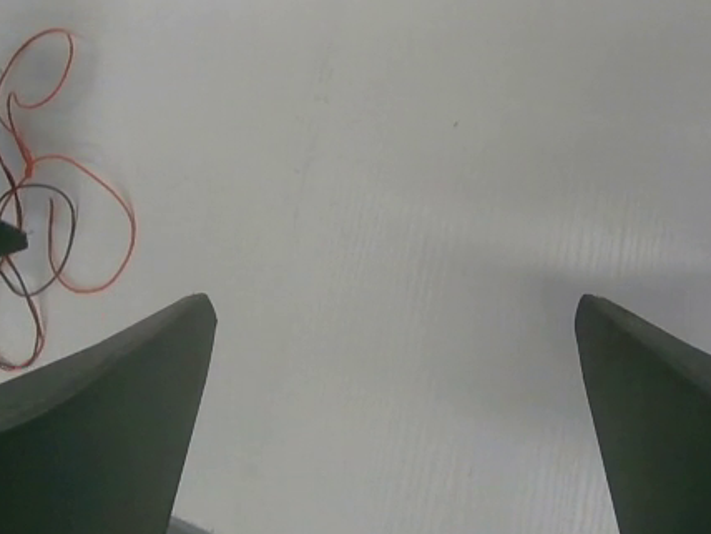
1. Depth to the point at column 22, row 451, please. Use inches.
About 3.1 in
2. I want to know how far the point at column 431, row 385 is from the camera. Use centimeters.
About 34.7 cm
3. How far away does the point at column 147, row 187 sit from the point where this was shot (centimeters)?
About 44.8 cm
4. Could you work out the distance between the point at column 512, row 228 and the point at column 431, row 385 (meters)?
About 0.094 m
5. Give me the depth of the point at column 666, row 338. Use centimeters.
About 11.3 cm
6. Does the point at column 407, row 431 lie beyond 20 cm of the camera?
Yes
